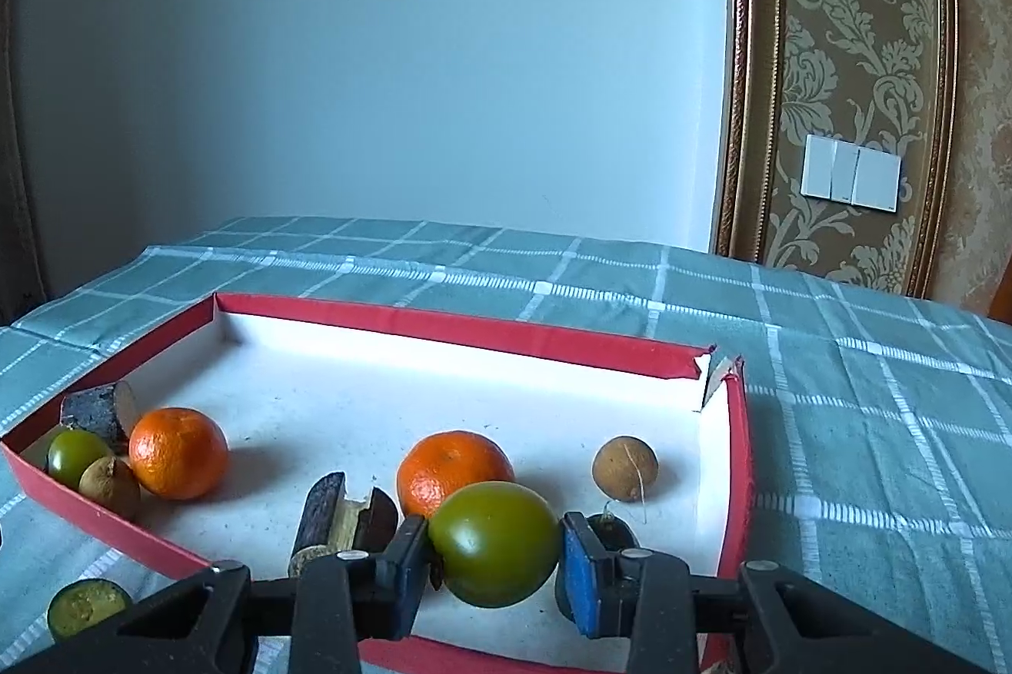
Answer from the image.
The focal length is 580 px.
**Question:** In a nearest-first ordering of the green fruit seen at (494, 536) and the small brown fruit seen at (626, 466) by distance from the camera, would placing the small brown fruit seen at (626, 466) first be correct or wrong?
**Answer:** wrong

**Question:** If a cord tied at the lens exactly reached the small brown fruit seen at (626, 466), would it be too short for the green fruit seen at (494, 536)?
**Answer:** no

